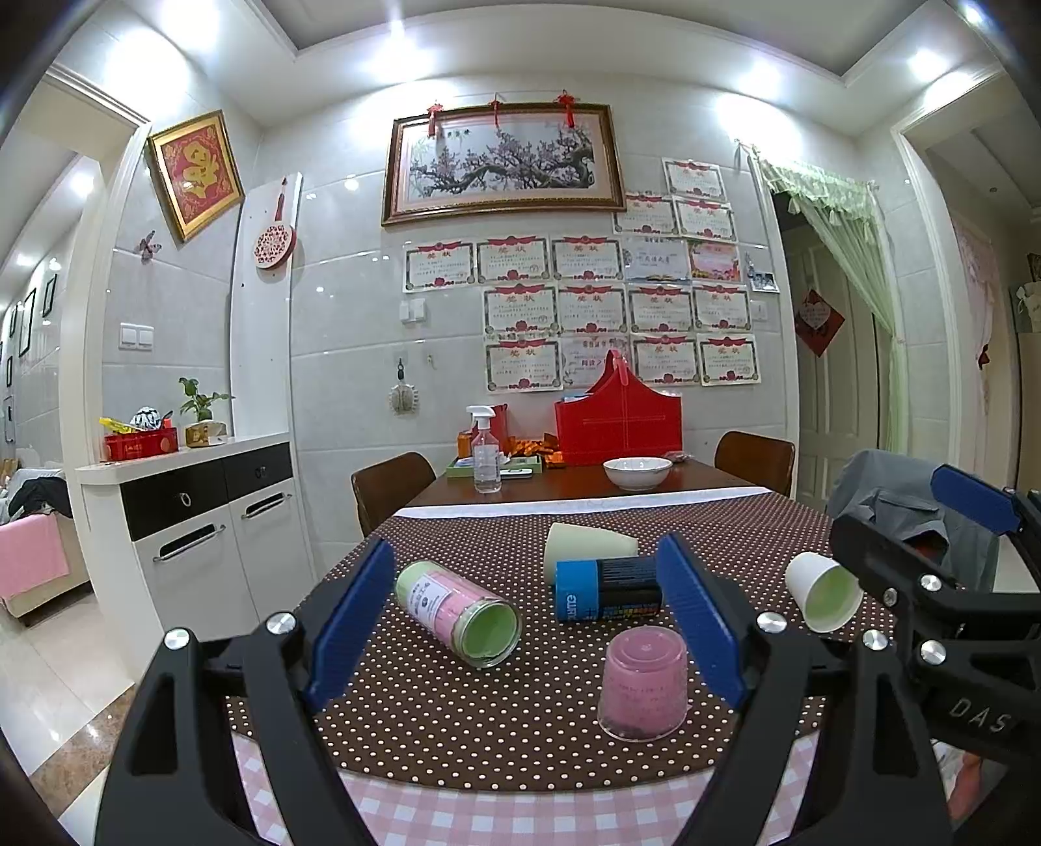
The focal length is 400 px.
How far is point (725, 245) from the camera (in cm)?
140.6
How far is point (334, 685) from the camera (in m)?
0.068
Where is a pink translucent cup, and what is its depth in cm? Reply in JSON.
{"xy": [645, 668], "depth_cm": 21.7}
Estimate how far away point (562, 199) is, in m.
1.388
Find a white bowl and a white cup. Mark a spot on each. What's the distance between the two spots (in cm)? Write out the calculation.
White bowl: at (634, 474), depth ≈ 89.4 cm
White cup: at (829, 595), depth ≈ 29.9 cm
Offset across the image ≈ 9.8 cm
Depth offset = 89.4 − 29.9 = 59.5 cm
Straight-line distance = √(offset across the image² + depth offset²) = √(9.8² + 59.5²) = 60.3 cm
